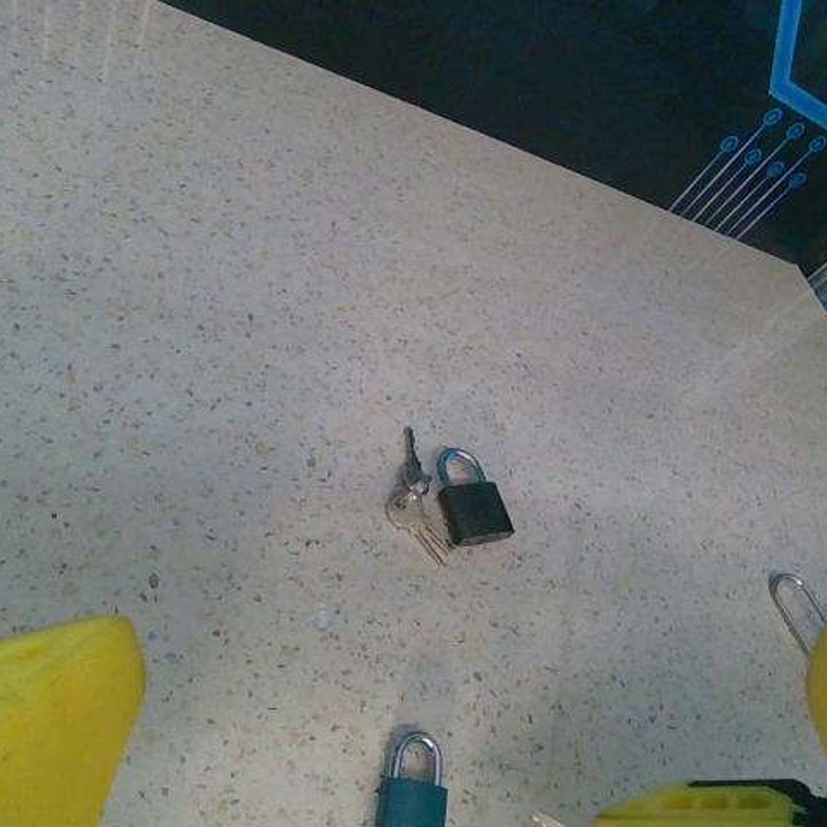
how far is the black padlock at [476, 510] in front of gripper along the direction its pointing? The black padlock at [476, 510] is 19.8 centimetres ahead.
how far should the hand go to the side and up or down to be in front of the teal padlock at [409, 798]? Move 2.2 centimetres to the left and 15.3 centimetres down to align with the teal padlock at [409, 798].
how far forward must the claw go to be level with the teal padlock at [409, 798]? Around 7.8 centimetres to go.
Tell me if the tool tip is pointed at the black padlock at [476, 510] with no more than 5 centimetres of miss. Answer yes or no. no
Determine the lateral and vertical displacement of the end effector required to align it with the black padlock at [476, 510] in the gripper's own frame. The sideways and vertical offset from the gripper's axis to the black padlock at [476, 510] is 0.1 centimetres to the right and 11.5 centimetres down.
